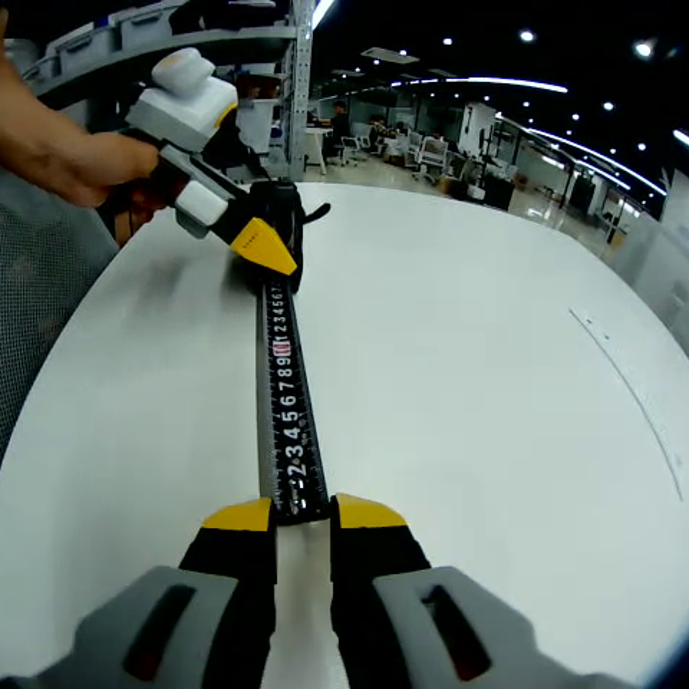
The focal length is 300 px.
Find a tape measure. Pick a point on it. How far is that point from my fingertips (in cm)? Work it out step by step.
Where the fingertips would meet: pixel (315, 494), depth ≈ 12.5 cm
Tape measure: pixel (293, 472), depth ≈ 12.4 cm
Ahead = object depth - fingertip depth = 12.4 - 12.5 = -0.1 cm
Right of the fingertips ≈ -1.0 cm
Down from the fingertips ≈ -1.1 cm
Straight-line distance = √(ahead² + right² + down²) = √((-0.1)² + (-1.0)² + (-1.1)²) = 1.5 cm
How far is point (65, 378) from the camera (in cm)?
17.3
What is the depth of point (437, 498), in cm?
13.5
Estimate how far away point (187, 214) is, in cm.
18.8
